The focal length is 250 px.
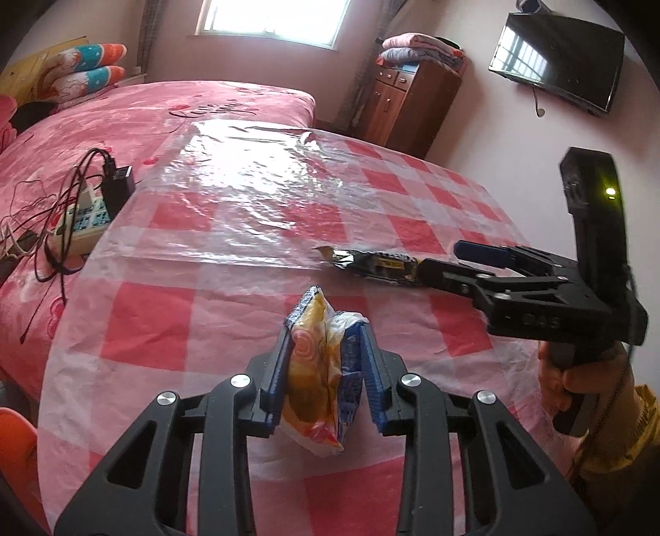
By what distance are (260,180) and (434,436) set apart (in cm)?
25.7

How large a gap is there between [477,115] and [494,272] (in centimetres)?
126.9

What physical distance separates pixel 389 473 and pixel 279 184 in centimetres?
26.0

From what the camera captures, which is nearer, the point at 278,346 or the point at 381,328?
the point at 278,346

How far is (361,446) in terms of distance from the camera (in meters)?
0.11

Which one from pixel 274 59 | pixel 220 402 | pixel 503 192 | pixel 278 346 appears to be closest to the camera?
pixel 220 402

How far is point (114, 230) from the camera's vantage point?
15.1cm

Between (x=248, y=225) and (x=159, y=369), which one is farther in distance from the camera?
(x=248, y=225)

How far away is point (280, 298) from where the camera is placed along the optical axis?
157 mm

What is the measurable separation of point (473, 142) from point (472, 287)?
1.33m

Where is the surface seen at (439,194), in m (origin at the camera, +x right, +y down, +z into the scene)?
(0.180, -0.118, 0.360)

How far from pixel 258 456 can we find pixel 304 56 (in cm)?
267.9

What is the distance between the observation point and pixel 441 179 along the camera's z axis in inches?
16.29

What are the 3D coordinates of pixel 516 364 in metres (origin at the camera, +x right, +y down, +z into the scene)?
(0.171, 0.085, 0.168)

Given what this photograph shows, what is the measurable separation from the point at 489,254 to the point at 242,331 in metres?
0.20

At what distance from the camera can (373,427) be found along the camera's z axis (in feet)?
0.38

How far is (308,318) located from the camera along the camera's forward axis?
0.381 ft

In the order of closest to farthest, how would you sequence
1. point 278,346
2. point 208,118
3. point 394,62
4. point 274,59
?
point 278,346
point 208,118
point 394,62
point 274,59

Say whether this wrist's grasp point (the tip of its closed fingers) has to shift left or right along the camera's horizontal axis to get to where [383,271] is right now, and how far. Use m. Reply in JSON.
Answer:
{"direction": "right", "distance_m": 0.042}

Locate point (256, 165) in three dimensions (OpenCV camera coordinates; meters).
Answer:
(-0.080, -0.118, 0.266)

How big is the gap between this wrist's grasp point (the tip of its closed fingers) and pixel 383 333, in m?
0.05

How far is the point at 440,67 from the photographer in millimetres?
1032

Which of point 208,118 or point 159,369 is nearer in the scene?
point 159,369

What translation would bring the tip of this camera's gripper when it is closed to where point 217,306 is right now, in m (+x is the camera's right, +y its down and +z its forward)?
(-0.065, -0.012, 0.010)

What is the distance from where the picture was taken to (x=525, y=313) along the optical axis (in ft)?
0.31

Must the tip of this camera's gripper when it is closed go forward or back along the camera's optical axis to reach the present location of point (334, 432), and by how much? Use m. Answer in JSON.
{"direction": "back", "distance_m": 0.037}

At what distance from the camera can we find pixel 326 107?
2.17 m
